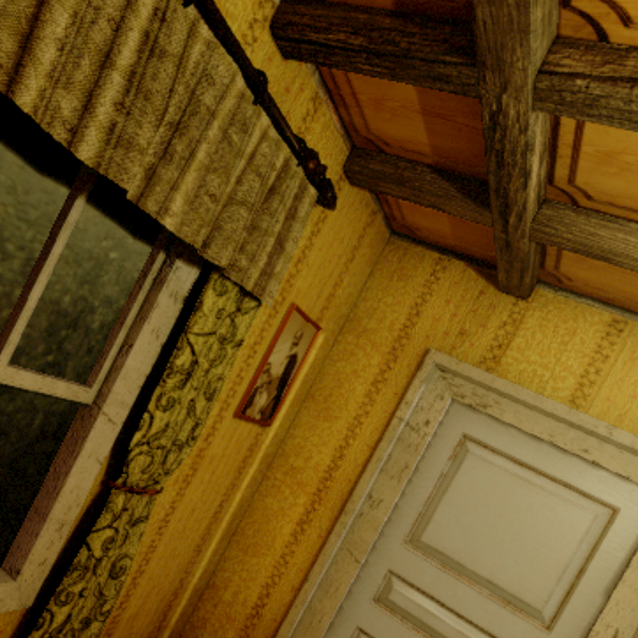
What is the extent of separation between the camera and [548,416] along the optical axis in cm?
299

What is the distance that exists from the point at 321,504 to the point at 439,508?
0.67 metres

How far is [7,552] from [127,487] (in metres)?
0.49

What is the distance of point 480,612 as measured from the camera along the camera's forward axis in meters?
2.83

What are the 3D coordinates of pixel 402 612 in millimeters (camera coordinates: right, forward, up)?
(460, 2945, -1619)

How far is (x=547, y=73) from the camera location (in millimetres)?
1647

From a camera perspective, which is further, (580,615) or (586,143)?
(580,615)

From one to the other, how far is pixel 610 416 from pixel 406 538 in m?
1.20

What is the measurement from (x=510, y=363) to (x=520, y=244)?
79cm

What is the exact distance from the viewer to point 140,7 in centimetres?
136

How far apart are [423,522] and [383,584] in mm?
420

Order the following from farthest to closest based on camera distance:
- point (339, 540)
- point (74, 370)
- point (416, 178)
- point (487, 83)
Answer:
1. point (339, 540)
2. point (416, 178)
3. point (74, 370)
4. point (487, 83)

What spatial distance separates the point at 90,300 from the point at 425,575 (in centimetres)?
228

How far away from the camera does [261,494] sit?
3.34 m

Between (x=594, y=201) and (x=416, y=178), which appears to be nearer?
(x=594, y=201)

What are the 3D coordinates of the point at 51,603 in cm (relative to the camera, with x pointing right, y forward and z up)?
(-101, 191, -108)

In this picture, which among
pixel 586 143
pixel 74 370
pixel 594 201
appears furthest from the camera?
pixel 594 201

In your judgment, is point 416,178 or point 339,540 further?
point 339,540

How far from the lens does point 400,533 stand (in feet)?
10.1

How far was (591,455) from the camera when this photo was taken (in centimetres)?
288

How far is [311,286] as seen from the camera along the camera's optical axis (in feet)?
9.73

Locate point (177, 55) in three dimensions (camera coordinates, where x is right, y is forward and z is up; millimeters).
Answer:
(-364, 1505, 642)

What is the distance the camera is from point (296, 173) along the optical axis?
216 cm
